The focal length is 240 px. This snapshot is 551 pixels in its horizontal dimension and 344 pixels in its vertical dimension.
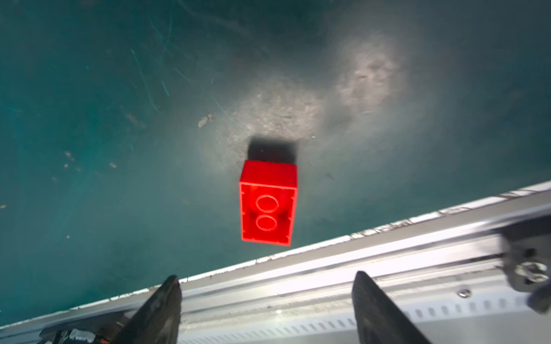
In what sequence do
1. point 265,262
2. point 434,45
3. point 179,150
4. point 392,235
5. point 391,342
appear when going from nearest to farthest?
point 391,342 < point 434,45 < point 179,150 < point 392,235 < point 265,262

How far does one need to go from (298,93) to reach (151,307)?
10.5 centimetres

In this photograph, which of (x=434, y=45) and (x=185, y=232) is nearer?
(x=434, y=45)

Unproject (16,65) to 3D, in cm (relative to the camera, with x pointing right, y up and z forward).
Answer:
(-14.2, 5.4, 11.6)

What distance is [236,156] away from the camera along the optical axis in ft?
0.478

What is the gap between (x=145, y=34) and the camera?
0.106m

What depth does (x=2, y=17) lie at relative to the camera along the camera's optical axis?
0.102 metres

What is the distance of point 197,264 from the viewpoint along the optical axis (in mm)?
219

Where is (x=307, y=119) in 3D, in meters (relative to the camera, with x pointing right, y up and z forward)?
(0.017, 0.027, 0.130)

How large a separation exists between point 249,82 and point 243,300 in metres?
0.213

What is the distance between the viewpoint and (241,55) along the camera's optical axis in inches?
4.33

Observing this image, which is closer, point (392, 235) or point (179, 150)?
point (179, 150)

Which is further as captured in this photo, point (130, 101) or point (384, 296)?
point (130, 101)

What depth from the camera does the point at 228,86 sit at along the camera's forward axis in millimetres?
119

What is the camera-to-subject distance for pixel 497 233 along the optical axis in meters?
0.172

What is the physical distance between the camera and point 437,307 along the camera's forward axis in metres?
0.230

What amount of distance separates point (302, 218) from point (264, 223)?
0.040 meters

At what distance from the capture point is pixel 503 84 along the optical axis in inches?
4.61

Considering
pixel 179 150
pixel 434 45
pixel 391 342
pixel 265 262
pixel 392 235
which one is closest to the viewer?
pixel 391 342

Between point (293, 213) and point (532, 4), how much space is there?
13.1 cm

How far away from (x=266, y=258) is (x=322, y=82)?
14.6 cm

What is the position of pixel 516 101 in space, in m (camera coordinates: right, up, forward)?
(0.116, 0.032, 0.122)

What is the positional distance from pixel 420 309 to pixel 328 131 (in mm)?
201
